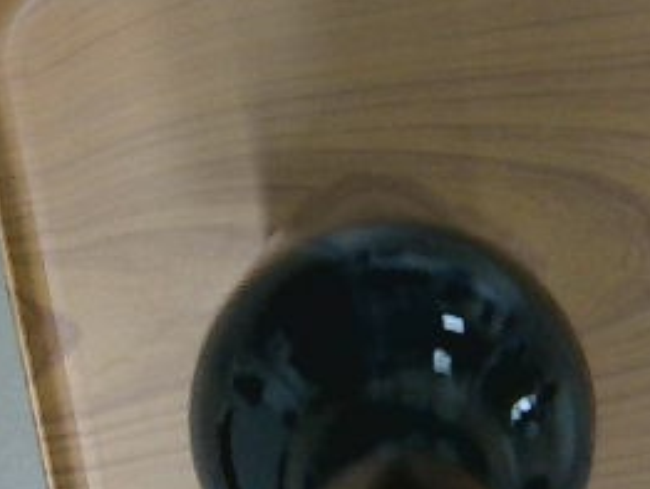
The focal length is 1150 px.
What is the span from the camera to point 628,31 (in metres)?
0.347

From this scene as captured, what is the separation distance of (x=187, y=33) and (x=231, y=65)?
0.66 inches

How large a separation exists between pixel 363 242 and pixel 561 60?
0.498 feet

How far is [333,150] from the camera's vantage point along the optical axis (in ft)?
1.159

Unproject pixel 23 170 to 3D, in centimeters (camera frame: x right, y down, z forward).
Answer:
(-9.3, -2.3, 35.6)

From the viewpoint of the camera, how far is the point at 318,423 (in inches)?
7.87

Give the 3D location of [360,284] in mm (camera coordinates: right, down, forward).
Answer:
(7, 7, 214)

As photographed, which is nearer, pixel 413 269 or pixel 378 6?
pixel 413 269

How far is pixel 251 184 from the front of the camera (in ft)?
1.164

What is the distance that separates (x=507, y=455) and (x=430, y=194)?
158 millimetres

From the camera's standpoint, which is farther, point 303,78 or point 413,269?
point 303,78

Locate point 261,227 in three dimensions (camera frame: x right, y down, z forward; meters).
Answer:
(-0.020, -0.005, 0.356)

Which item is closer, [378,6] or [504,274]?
[504,274]

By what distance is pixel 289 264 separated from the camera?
0.739 ft

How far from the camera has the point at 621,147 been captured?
1.150 feet

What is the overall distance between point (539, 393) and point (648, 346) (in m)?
0.154

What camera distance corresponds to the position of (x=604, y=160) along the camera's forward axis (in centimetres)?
35.1

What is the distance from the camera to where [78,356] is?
0.362 m

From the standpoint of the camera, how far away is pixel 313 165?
0.354m

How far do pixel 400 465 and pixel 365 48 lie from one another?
0.671ft

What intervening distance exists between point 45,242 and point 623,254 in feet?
0.588
